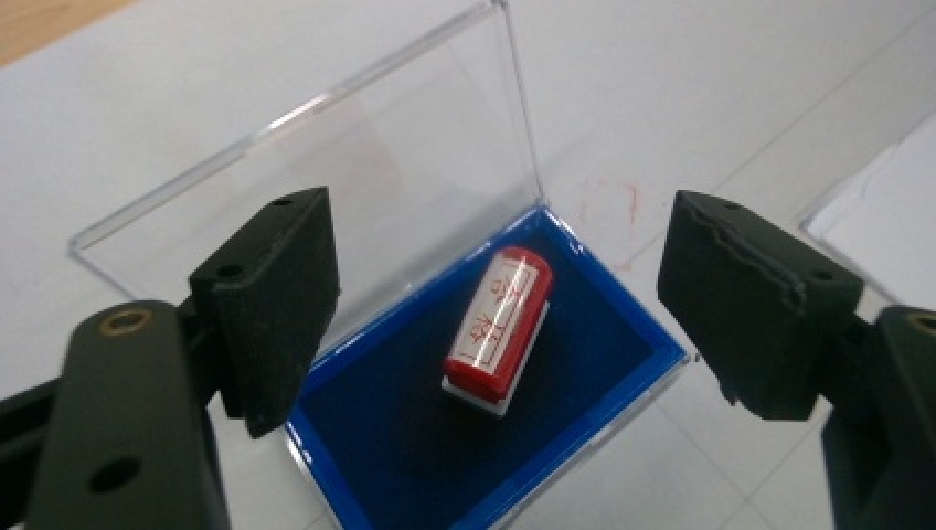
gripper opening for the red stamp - 2.3 cm
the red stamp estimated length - 5.5 cm
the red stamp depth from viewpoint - 15.1 cm
